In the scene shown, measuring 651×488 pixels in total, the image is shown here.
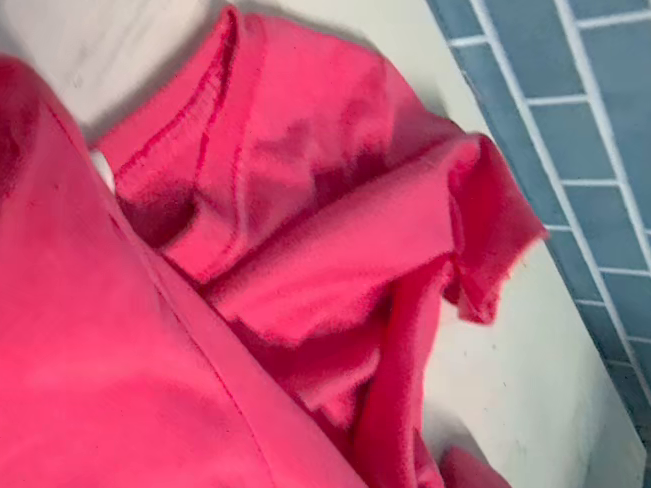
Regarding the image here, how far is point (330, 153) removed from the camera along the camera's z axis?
0.32 metres

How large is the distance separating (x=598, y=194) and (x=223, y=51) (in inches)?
16.38

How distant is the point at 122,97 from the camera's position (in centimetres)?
22.1

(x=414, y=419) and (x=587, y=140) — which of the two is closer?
(x=414, y=419)

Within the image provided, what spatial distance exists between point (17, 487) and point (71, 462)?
1.8 cm

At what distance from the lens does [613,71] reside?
494 mm

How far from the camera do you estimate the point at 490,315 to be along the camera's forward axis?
39.1cm

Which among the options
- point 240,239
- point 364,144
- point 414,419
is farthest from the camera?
point 414,419

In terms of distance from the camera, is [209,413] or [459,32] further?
[459,32]

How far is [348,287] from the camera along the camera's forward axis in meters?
0.33

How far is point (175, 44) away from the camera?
0.24 m

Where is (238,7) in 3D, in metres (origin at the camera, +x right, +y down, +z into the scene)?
(-0.034, -0.089, 0.275)

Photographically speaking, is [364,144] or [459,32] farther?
[459,32]

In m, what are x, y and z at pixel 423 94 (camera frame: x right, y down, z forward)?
(0.050, -0.079, 0.420)

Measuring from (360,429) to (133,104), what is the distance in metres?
0.19

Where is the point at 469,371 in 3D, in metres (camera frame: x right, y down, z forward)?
(0.082, 0.075, 0.491)

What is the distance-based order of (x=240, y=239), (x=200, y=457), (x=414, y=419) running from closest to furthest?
(x=200, y=457) → (x=240, y=239) → (x=414, y=419)

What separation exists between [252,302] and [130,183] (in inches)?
2.86

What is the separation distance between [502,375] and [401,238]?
231mm

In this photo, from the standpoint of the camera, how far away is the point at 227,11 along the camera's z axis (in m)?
0.26

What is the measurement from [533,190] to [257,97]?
39.0cm

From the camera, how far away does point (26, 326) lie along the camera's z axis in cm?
15.6

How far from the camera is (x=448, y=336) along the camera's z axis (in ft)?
1.51
